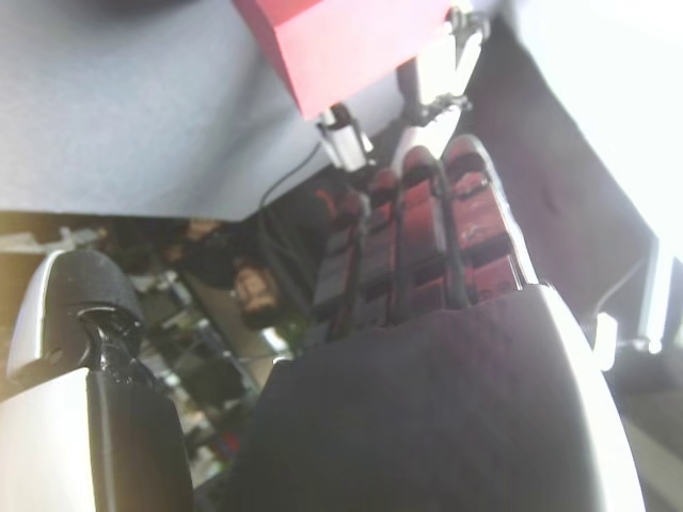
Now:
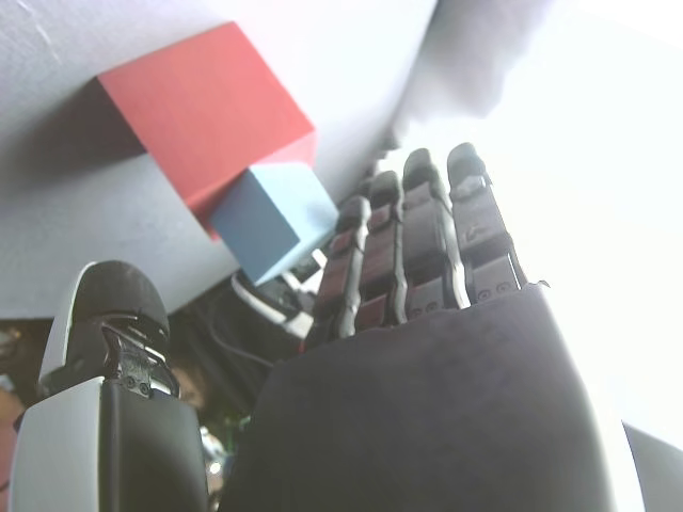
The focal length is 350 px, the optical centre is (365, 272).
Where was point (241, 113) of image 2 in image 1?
out of view
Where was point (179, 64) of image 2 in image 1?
out of view
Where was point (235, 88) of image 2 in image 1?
out of view
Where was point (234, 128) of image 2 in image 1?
out of view
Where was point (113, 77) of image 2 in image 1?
out of view
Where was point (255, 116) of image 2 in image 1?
out of view
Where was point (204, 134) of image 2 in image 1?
out of view
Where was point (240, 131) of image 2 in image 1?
out of view
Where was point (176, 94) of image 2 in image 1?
out of view
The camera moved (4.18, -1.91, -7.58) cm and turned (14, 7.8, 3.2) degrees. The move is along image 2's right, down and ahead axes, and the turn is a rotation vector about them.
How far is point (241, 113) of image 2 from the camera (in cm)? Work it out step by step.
In image 1: out of view, so can't triangulate
Depth: about 24.1 cm
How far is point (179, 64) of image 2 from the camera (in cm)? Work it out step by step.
In image 1: out of view, so can't triangulate
Depth: about 24.1 cm
